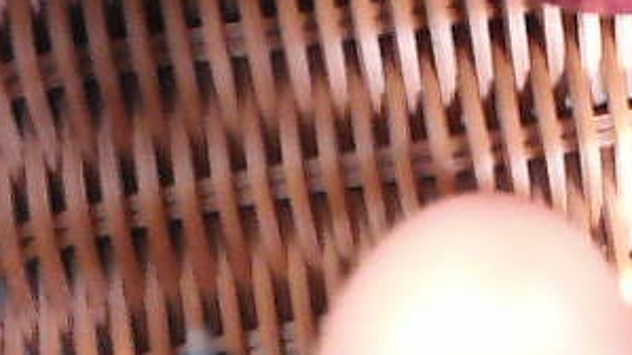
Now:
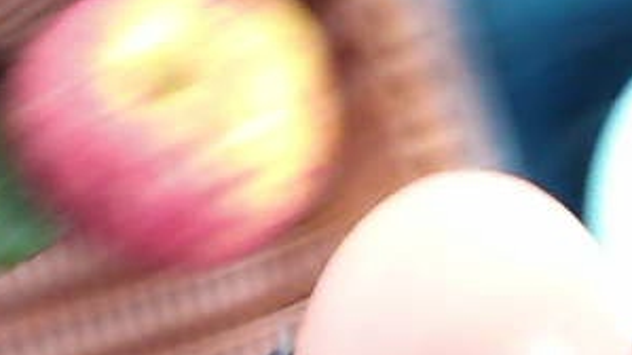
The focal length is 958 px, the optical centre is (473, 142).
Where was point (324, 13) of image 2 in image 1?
out of view
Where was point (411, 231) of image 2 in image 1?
moved
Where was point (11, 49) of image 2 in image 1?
out of view
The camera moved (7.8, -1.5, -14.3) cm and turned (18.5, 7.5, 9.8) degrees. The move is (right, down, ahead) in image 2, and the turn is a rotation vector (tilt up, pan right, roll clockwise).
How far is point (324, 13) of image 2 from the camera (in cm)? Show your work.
Match in image 1: out of view, so can't triangulate
Estimated depth ≈ 26.0 cm
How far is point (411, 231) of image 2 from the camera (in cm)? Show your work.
Match in image 1: it moved, so can't triangulate
Estimated depth ≈ 11.1 cm
